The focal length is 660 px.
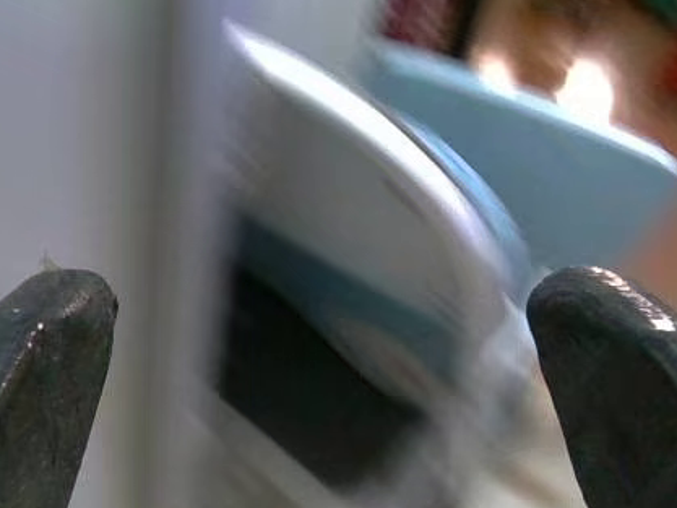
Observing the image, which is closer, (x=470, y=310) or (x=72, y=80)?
(x=72, y=80)

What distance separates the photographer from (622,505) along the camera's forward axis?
0.08m

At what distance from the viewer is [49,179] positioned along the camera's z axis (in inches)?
11.69

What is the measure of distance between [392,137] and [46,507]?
0.992ft

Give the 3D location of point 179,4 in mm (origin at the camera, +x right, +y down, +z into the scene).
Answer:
(-61, -96, 251)

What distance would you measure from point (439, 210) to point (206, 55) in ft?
0.50

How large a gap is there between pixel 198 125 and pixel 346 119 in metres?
0.10

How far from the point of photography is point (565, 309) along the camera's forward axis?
0.09m

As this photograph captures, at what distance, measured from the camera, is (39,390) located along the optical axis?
0.07 m

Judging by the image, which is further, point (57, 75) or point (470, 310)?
point (470, 310)

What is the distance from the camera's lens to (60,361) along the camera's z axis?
75 mm

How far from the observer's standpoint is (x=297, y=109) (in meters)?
0.38

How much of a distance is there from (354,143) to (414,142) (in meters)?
0.03

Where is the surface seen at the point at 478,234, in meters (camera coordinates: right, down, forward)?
(0.075, -0.011, 0.372)

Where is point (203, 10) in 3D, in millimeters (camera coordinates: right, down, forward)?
(-53, -95, 255)

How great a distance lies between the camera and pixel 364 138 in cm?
35.8

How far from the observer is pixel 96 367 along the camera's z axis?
0.09m

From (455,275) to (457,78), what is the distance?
46.9cm

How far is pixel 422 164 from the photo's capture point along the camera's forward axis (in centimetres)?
35.6

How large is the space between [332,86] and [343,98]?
1.0cm
